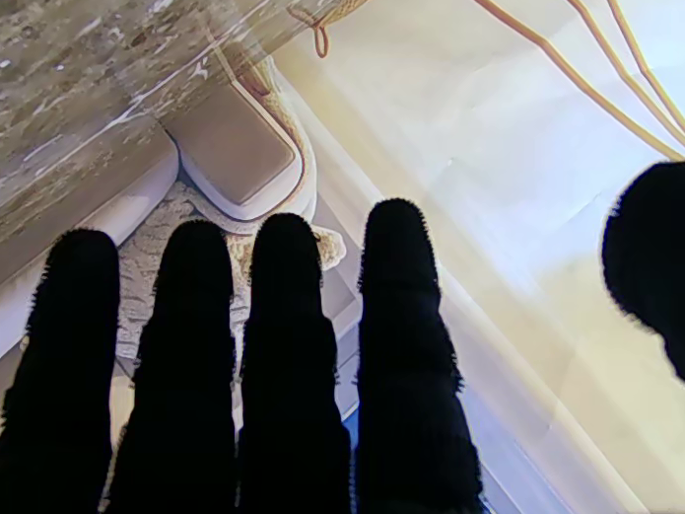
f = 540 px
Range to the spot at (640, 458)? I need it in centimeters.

56.7 cm

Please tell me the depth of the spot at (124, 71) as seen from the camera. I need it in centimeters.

25.0 cm

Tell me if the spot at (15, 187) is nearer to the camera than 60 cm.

yes

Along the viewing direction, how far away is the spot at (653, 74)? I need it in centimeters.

64.2 cm

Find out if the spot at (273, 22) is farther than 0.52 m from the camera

no

